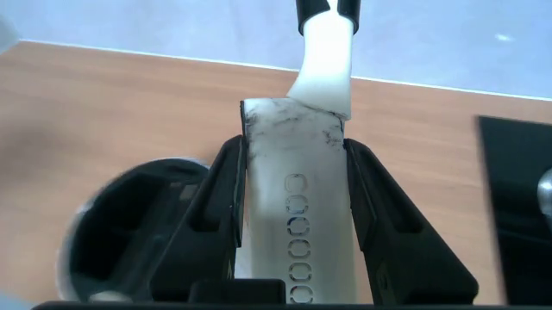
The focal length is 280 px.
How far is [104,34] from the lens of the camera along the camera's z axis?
2.460 ft

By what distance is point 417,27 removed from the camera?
1.615ft

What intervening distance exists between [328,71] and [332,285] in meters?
0.100

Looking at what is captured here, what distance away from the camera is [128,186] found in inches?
10.04

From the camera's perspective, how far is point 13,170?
1.825 feet

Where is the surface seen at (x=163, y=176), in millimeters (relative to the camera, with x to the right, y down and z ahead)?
(-103, 21, 262)

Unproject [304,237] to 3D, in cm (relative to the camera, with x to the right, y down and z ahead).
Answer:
(1.3, 3.5, 11.8)

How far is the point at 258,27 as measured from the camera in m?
0.594

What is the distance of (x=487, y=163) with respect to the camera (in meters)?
0.452

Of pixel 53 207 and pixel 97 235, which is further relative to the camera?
pixel 53 207

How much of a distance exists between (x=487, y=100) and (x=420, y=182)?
25.7 centimetres

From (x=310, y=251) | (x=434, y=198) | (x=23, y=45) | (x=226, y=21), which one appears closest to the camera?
(x=310, y=251)

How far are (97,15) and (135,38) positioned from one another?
0.106 m

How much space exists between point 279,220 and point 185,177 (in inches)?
6.61

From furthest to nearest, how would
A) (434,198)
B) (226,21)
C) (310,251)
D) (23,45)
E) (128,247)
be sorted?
1. (23,45)
2. (226,21)
3. (434,198)
4. (128,247)
5. (310,251)

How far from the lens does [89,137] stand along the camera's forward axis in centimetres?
59.5

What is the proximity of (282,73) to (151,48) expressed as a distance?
36.5 centimetres

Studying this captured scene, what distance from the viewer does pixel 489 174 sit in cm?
44.0

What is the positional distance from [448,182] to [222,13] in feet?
1.772

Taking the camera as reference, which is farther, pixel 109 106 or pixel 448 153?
pixel 109 106

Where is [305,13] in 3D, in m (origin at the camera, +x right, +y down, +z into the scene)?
(0.017, -0.075, 0.149)

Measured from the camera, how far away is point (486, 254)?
14.43 inches

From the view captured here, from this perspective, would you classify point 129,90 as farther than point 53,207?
Yes
